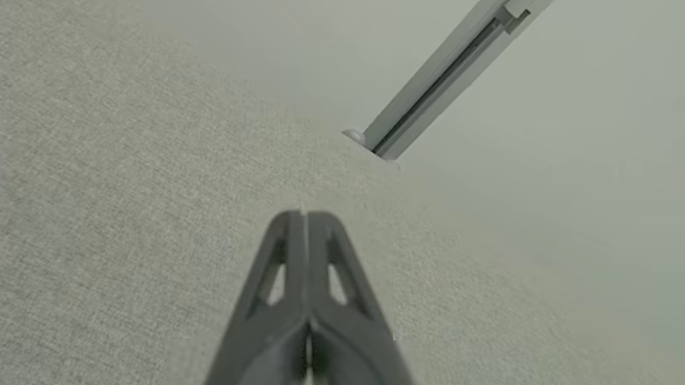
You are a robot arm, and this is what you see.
Camera distance of point (461, 326)? No need to be exact. Tell me briefly. Looks like 36 cm.
distance camera point (340, 73)
No need to be exact. Answer in a sentence. That's 78 cm.
Estimate the real-world distance between point (107, 354) and point (340, 73). No need to be exact. Tell me briefly. Straight line: 63 cm.
Which one is closer up, point (596, 367) or point (107, 354)? Answer in a sentence. Point (107, 354) is nearer.
Check which of point (303, 87) and point (514, 274) is farther from the camera. Answer in a sentence. Point (303, 87) sits farther back.
Please report the distance between the lens and point (379, 153). No need to be exact. Tell me briefly. Estimated at 84 cm.
What's the distance between point (379, 153) and point (461, 326)? No need to be exact. Tell me briefly. Straight line: 51 cm.
